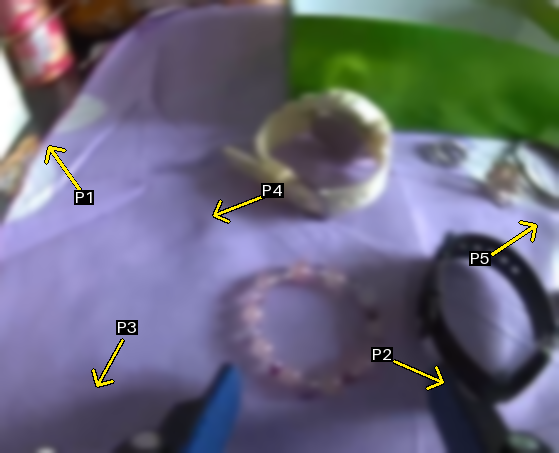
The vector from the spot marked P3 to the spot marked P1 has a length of 6.6 in.
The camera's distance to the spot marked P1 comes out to 8.4 in.
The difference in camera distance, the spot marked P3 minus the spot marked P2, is 1.3 in.
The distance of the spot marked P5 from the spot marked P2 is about 5.1 in.
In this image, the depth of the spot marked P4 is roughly 6.9 in.
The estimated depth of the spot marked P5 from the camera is 6.7 in.
